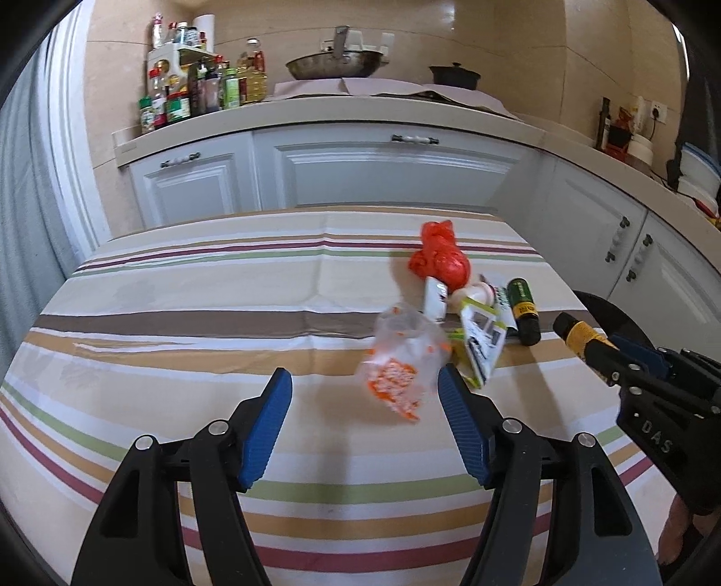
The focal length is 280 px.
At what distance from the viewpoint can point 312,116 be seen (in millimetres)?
513

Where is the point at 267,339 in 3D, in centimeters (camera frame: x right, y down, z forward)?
(-7.5, 2.8, 20.4)

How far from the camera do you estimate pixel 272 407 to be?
92 millimetres

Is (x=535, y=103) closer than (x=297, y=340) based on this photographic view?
No

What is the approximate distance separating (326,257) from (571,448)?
0.907 feet

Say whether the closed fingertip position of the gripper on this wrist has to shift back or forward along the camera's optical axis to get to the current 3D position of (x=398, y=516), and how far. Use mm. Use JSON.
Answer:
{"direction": "back", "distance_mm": 18}

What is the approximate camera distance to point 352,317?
226 mm

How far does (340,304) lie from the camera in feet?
0.781

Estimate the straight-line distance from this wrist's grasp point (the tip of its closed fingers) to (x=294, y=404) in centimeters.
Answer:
6.3

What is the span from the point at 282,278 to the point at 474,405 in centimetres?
22.3

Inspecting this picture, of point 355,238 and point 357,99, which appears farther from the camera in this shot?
point 357,99

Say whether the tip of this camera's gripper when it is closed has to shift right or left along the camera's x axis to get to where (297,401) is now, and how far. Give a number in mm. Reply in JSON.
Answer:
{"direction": "left", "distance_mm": 43}

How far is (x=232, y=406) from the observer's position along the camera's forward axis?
0.158 m

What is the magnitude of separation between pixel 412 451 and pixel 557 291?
252 millimetres

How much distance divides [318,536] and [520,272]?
0.318m

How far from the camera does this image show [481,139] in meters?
0.588

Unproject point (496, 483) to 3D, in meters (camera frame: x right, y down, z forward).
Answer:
(0.038, 0.052, 0.061)

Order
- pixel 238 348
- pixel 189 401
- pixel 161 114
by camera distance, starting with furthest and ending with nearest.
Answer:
1. pixel 161 114
2. pixel 238 348
3. pixel 189 401

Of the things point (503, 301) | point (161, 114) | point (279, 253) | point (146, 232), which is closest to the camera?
point (503, 301)

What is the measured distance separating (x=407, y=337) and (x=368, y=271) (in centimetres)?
13.2

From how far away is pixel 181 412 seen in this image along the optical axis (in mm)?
148

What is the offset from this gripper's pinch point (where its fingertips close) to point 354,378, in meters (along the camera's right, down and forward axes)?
(-0.006, 0.016, 0.051)

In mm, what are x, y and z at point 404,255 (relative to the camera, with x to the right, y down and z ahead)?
(45, -53, 304)

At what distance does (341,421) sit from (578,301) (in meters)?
0.290

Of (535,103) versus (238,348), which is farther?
(535,103)

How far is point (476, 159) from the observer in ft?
2.072

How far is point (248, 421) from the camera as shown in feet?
0.259
